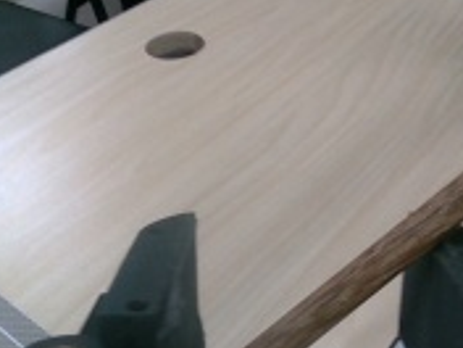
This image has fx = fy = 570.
From the camera, how far is the spot at (x=146, y=27)? A rough figure will do. Roughly 519 mm from the viewpoint.
From the camera, how far is the spot at (x=335, y=259)? A rough figure will do. Roughly 292 mm from the viewpoint.
From the camera, how far is the spot at (x=96, y=30)? A rough figure will do. Roughly 518 mm from the viewpoint.
From the camera, how far is the spot at (x=332, y=143)? A rough figure will do. Roughly 368 mm from the viewpoint.
From the camera, how far is the spot at (x=217, y=143)? A rough figure will do. Roughly 376 mm from the viewpoint.
From the camera, how far is the spot at (x=272, y=146)? A rough figure will do. Roughly 370 mm from the viewpoint.
Find the distance between the spot at (x=19, y=220) and the camera. A rough figure will do. Depth: 332 mm.
